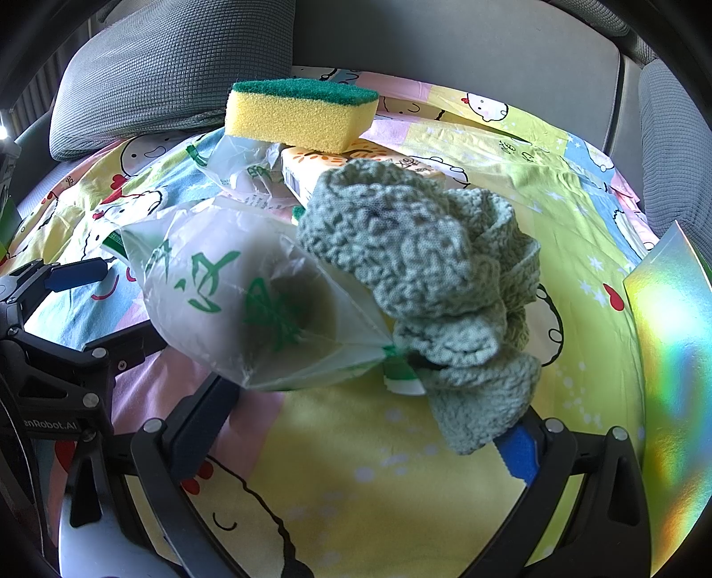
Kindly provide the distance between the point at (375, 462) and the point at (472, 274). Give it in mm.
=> approx 74 millimetres
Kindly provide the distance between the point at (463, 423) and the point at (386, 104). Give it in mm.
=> approx 460 millimetres
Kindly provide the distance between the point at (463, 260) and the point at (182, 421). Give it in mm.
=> approx 89 millimetres
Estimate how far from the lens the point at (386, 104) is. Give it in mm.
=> I'd say 373 millimetres.
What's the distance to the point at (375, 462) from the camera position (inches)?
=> The depth is 3.3 inches.
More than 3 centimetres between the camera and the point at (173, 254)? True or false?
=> True
